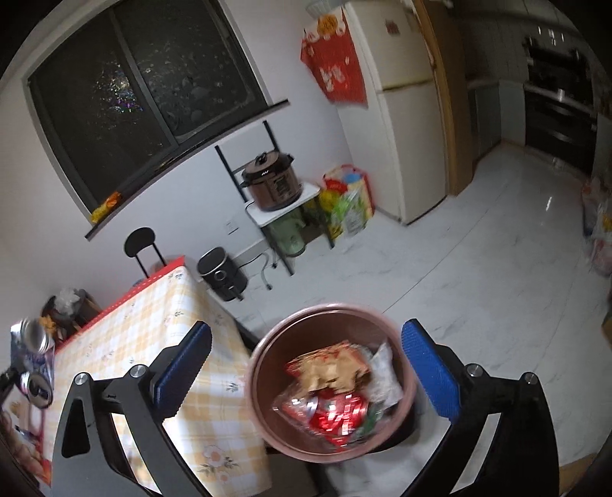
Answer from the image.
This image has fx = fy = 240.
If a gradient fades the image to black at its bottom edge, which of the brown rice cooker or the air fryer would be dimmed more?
the air fryer
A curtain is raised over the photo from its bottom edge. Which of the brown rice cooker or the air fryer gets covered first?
the air fryer
